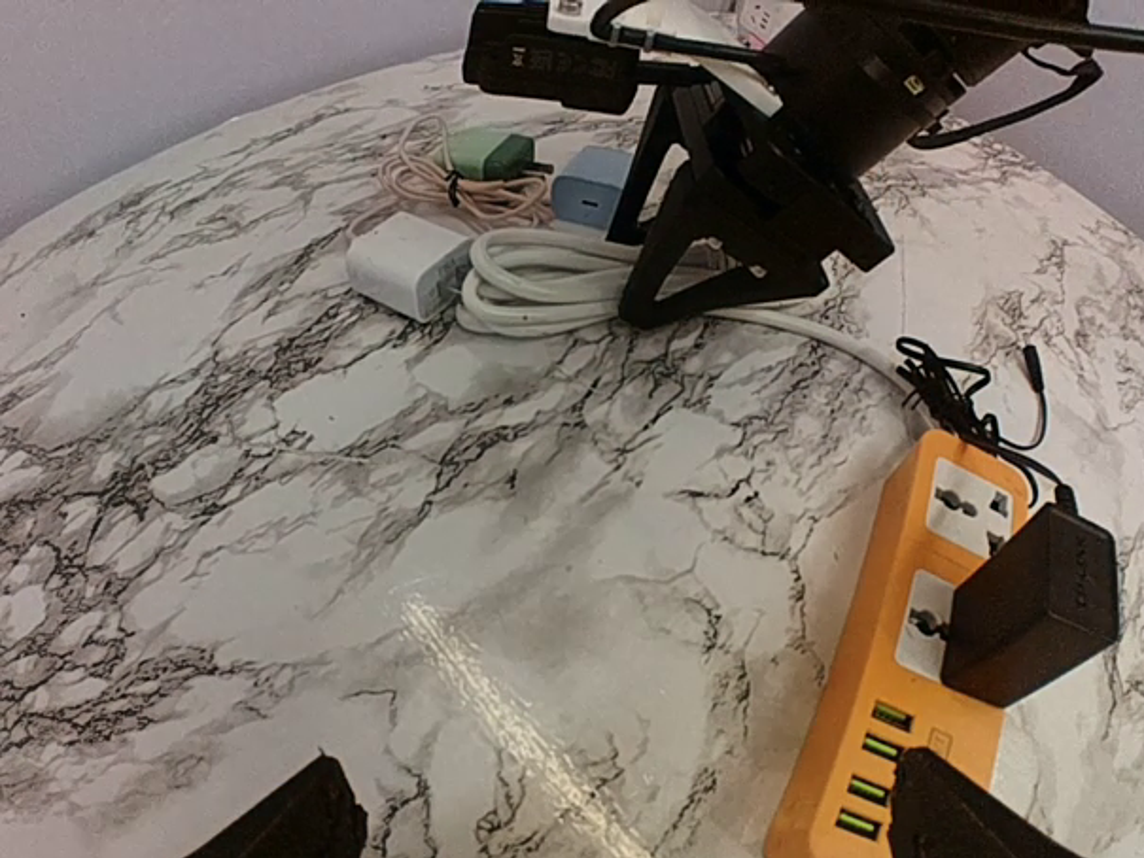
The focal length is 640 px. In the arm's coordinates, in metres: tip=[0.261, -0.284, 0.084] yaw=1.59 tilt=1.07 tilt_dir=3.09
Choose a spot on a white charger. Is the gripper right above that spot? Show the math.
White charger: pixel (409, 263)
Where the gripper would land: (590, 830)
Error right in the image ≈ -0.080 m
Error up in the image ≈ 0.202 m
Image right, in the arm's axes = (cos(yaw), sin(yaw)) = (cos(1.59), sin(1.59)) = (-0.019, 1.000)
Image up, in the arm's axes = (-sin(yaw), cos(yaw)) = (-1.000, -0.019)
Move = error right × image right + error up × image up = -0.080 × (-0.019, 1.000) + 0.202 × (-1.000, -0.019) = (-0.200, -0.084) m
Target = tip + move = (0.261, -0.284) + (-0.200, -0.084) = (0.061, -0.368) m
Distance to move = √((-0.200)² + (-0.084)²) = 0.217 m
Lined up (within 0.02 m)? 0.217 ≥ 0.02, so no
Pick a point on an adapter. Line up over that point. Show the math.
Adapter: pixel (1035, 613)
Where the gripper would land: (590, 830)
Error right in the image ≈ 0.098 m
Error up in the image ≈ 0.033 m
Image right, in the arm's axes = (cos(yaw), sin(yaw)) = (cos(1.59), sin(1.59)) = (-0.019, 1.000)
Image up, in the arm's axes = (-sin(yaw), cos(yaw)) = (-1.000, -0.019)
Move = error right × image right + error up × image up = 0.098 × (-0.019, 1.000) + 0.033 × (-1.000, -0.019) = (-0.035, 0.097) m
Target = tip + move = (0.261, -0.284) + (-0.035, 0.097) = (0.226, -0.187) m
Distance to move = √((-0.035)² + 0.097²) = 0.103 m
Lined up already (within 0.02 m)? 0.103 ≥ 0.02, so no
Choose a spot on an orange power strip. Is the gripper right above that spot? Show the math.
Orange power strip: pixel (952, 499)
Where the gripper would land: (590, 830)
Error right in the image ≈ 0.118 m
Error up in the image ≈ 0.094 m
Image right, in the arm's axes = (cos(yaw), sin(yaw)) = (cos(1.59), sin(1.59)) = (-0.019, 1.000)
Image up, in the arm's axes = (-sin(yaw), cos(yaw)) = (-1.000, -0.019)
Move = error right × image right + error up × image up = 0.118 × (-0.019, 1.000) + 0.094 × (-1.000, -0.019) = (-0.096, 0.116) m
Target = tip + move = (0.261, -0.284) + (-0.096, 0.116) = (0.165, -0.168) m
Distance to move = √((-0.096)² + 0.116²) = 0.151 m
Lined up (within 0.02 m)? 0.151 ≥ 0.02, so no
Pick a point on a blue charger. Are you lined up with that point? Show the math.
Blue charger: pixel (587, 193)
Where the gripper would land: (590, 830)
Error right in the image ≈ -0.009 m
Error up in the image ≈ 0.276 m
Image right, in the arm's axes = (cos(yaw), sin(yaw)) = (cos(1.59), sin(1.59)) = (-0.019, 1.000)
Image up, in the arm's axes = (-sin(yaw), cos(yaw)) = (-1.000, -0.019)
Move = error right × image right + error up × image up = -0.009 × (-0.019, 1.000) + 0.276 × (-1.000, -0.019) = (-0.276, -0.014) m
Target = tip + move = (0.261, -0.284) + (-0.276, -0.014) = (-0.015, -0.298) m
Distance to move = √((-0.276)² + (-0.014)²) = 0.276 m
Lined up (within 0.02 m)? 0.276 ≥ 0.02, so no
